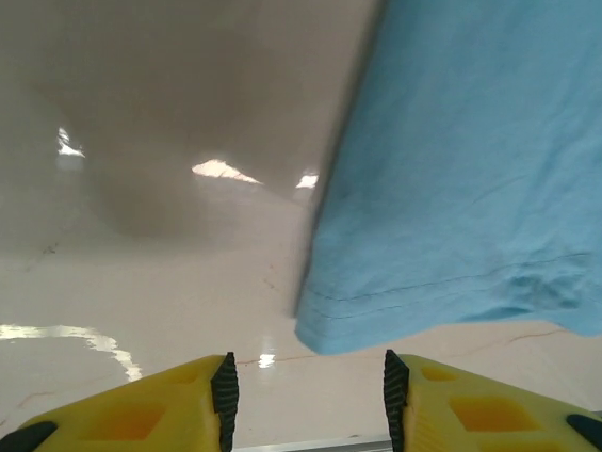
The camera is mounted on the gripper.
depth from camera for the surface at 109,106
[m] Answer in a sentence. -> The range from the camera to the surface at 109,106 is 0.090 metres.
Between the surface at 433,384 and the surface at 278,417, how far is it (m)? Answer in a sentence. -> The actual distance between the surface at 278,417 and the surface at 433,384 is close to 0.115 metres.
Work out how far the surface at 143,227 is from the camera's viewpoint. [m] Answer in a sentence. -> The surface at 143,227 appears at a camera distance of 0.108 metres.
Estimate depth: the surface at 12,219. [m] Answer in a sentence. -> Seen from the camera, the surface at 12,219 lies at a depth of 0.098 metres.
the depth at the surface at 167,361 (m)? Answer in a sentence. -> The surface at 167,361 sits 0.137 metres from the camera.
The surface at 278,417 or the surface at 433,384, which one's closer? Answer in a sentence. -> From the camera's viewpoint, the closer of the surface at 433,384 and the surface at 278,417 is the surface at 433,384.
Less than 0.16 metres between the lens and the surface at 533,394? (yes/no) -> Yes.
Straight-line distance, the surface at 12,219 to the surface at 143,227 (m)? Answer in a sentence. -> The actual distance between the surface at 12,219 and the surface at 143,227 is close to 0.029 metres.
